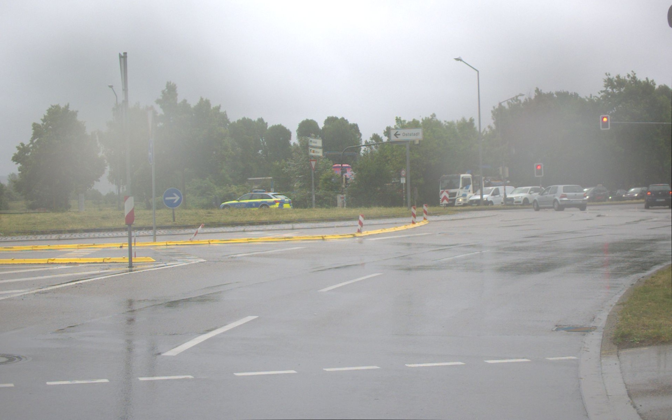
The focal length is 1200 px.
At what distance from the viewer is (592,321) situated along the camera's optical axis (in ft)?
43.2

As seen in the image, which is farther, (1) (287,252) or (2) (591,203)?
(2) (591,203)

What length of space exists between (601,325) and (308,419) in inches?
233

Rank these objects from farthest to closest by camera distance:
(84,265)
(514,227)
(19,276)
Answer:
(514,227)
(84,265)
(19,276)

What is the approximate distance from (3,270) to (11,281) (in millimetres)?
2394

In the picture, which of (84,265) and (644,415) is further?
(84,265)

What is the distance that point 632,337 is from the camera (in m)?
11.1

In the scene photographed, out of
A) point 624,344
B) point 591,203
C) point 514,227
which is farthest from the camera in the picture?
point 591,203

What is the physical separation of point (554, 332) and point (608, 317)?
1.38 meters

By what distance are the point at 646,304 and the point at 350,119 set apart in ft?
107

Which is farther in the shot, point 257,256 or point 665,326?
point 257,256

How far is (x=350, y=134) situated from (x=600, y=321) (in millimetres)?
32701

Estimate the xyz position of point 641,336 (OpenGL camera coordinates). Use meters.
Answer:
(2.85, -1.20, -11.11)

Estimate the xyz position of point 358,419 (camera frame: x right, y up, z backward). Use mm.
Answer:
(160, -1374, -7768)

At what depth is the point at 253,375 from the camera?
31.2 feet

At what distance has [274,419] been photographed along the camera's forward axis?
305 inches

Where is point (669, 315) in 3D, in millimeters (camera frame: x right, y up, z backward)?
(3512, -1136, -12542)

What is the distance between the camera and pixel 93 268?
2070cm

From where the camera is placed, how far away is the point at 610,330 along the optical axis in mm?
12708

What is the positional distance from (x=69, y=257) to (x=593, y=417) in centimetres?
1553

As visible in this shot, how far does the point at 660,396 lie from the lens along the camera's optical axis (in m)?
8.51

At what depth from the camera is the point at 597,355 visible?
35.3ft

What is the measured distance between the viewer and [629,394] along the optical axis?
8.73m
